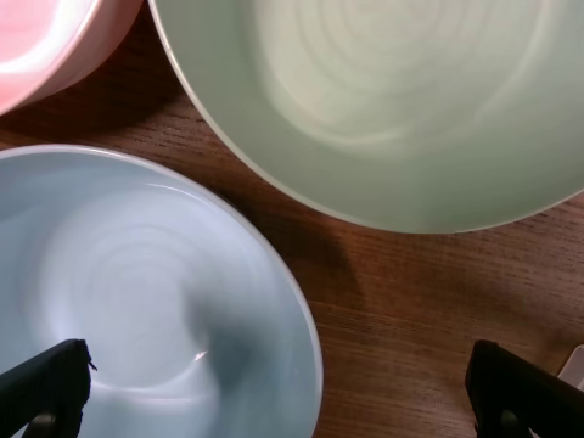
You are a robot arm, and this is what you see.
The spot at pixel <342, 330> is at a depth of 149 mm.
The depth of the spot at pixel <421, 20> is 121 mm.
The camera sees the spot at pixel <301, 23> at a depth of 121 mm.
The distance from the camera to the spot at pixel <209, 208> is 135 mm.
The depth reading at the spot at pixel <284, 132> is 122 mm.
